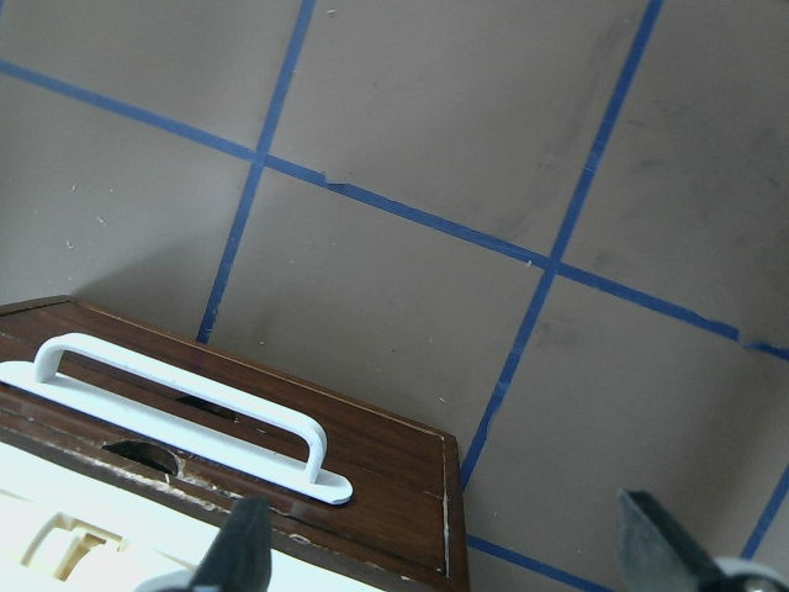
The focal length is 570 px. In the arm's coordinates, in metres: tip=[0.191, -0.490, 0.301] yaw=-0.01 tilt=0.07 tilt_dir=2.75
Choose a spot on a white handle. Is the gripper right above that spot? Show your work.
White handle: at (42, 379)
Spot straight below the gripper: (438, 340)
Gap right in the picture ≈ -0.216 m
Gap up in the picture ≈ 0.006 m, ignoring height (the point only appears below the landing spot because of the viewpoint)
Picture right, in the arm's axes = (cos(yaw), sin(yaw)) = (cos(-0.01), sin(-0.01)) = (1.000, -0.010)
Picture up, in the arm's axes = (-sin(yaw), cos(yaw)) = (0.010, 1.000)
Move = gap right · picture right + gap up · picture up = -0.216 · (1.000, -0.010) + 0.006 · (0.010, 1.000) = (-0.216, 0.008) m
Goal = tip + move = (0.191, -0.490) + (-0.216, 0.008) = (-0.025, -0.482) m
Distance to move = √((-0.216)² + 0.008²) = 0.216 m
Lined up (within 0.02 m)? 0.216 ≥ 0.02, so no
